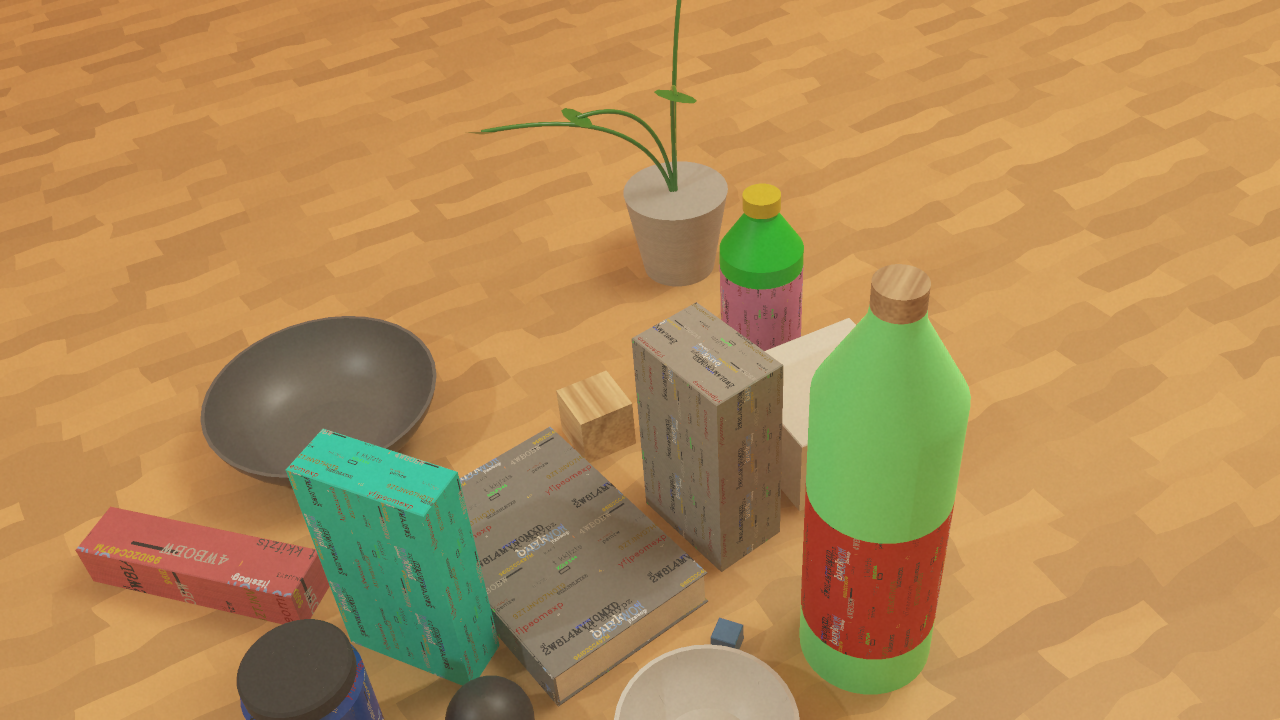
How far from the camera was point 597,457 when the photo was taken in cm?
96.3

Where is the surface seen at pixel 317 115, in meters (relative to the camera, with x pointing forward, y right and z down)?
(1.407, -0.378, -0.287)

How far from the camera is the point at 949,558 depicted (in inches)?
34.24

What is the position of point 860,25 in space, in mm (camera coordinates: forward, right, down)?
(1488, 273, -415)

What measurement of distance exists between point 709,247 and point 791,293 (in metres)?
0.154

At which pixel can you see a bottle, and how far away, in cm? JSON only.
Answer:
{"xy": [762, 271], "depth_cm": 94.3}

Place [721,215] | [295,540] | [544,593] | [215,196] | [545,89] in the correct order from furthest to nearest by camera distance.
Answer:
1. [545,89]
2. [215,196]
3. [721,215]
4. [295,540]
5. [544,593]

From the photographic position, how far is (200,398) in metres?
1.050

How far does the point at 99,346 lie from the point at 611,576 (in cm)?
57.9

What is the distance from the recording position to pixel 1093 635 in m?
0.814

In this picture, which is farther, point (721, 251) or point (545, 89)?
point (545, 89)

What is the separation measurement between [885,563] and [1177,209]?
65.5 centimetres

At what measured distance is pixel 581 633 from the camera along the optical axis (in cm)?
80.2

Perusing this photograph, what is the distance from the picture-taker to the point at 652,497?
91.2cm

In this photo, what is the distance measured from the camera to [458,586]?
2.483 feet

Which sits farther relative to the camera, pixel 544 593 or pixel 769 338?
pixel 769 338

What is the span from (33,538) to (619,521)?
0.466m

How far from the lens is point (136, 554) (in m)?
0.871

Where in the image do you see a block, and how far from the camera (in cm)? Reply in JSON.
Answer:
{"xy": [596, 416], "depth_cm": 93.7}
